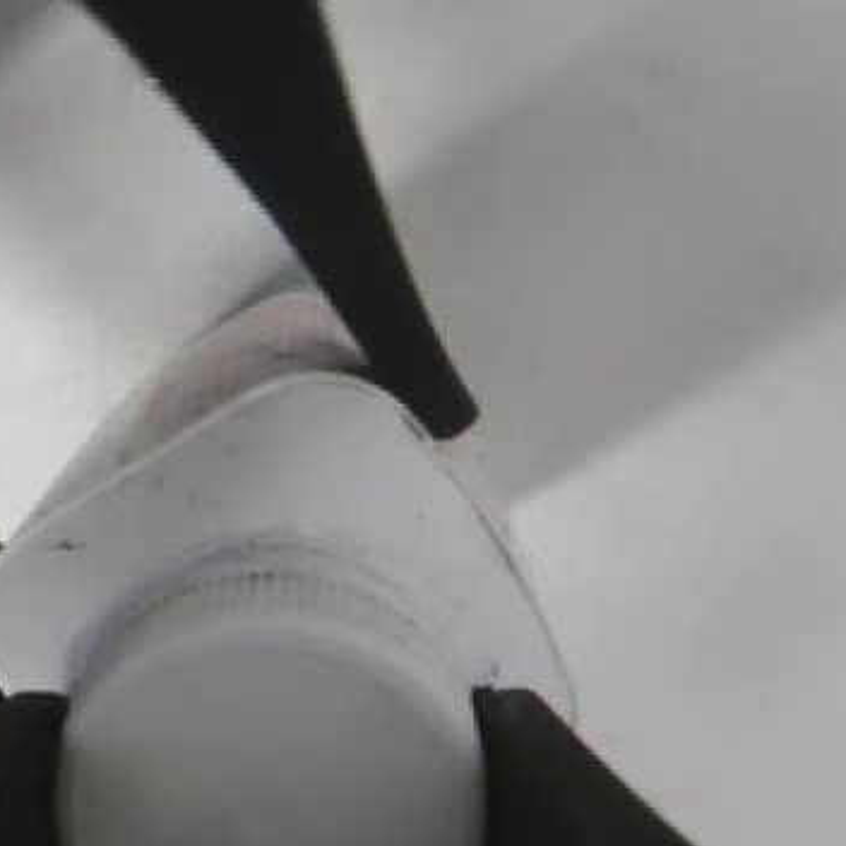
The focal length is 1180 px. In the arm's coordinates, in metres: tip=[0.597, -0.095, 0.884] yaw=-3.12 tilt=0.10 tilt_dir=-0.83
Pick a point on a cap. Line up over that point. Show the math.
Cap: at (267, 806)
Going straight down, the gripper lands at: (273, 780)
Error right in the image ≈ 0.000 m
Error up in the image ≈ 0.010 m, ignoring height (the point only appears below the landing spot because of the viewpoint)
Image right, in the arm's axes = (cos(yaw), sin(yaw)) = (cos(-3.12), sin(-3.12)) = (-1.000, -0.022)
Image up, in the arm's axes = (-sin(yaw), cos(yaw)) = (0.022, -1.000)
Move = error right × image right + error up × image up = 0.000 × (-1.000, -0.022) + 0.010 × (0.022, -1.000) = (0.000, -0.010) m
New position = tip + move = (0.597, -0.095) + (0.000, -0.010) = (0.597, -0.105) m
Length of the move = √(0.000² + (-0.010)²) = 0.010 m
Already lined up (within 0.02 m)? 0.010 < 0.02, so yes
